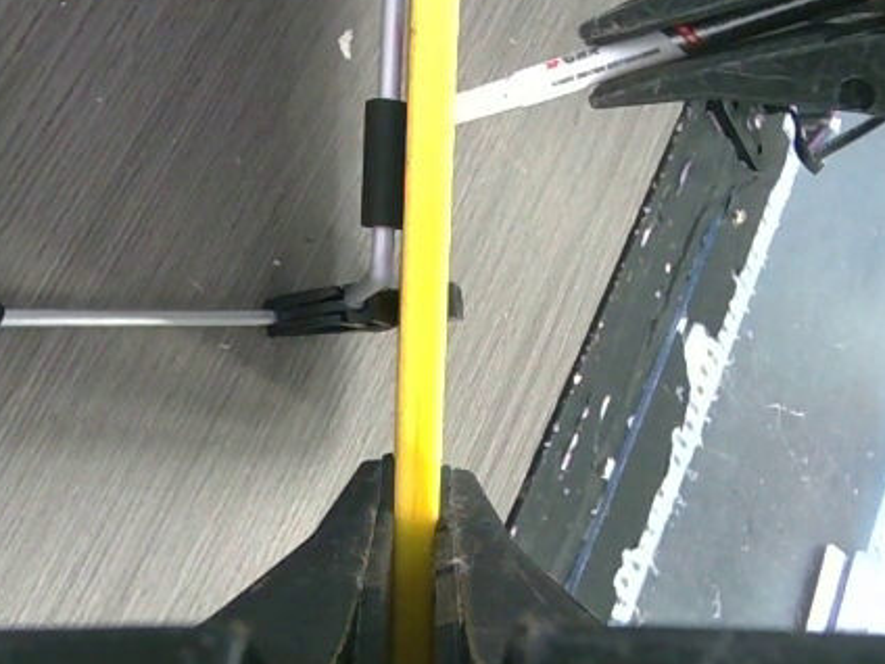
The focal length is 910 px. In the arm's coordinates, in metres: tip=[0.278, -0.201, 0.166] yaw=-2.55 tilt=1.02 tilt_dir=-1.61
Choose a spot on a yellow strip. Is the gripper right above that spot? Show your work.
Yellow strip: pixel (426, 295)
Going straight down, the gripper lands at: (45, 393)
Error right in the image: about -0.023 m (measured in the arm's xy plane; from this camera angle, the point appears right of the landing spot)
Error up in the image: about 0.032 m
Image right, in the arm's axes = (cos(yaw), sin(yaw)) = (cos(-2.55), sin(-2.55)) = (-0.830, -0.558)
Image up, in the arm's axes = (-sin(yaw), cos(yaw)) = (0.558, -0.830)
Move = error right * image right + error up * image up = -0.023 * (-0.830, -0.558) + 0.032 * (0.558, -0.830) = (0.037, -0.014) m
New position = tip + move = (0.278, -0.201) + (0.037, -0.014) = (0.315, -0.215) m
Length of the move = sqrt(0.037^2 + (-0.014)^2) = 0.040 m
Lined up (within 0.02 m)? 0.040 >= 0.02, so no
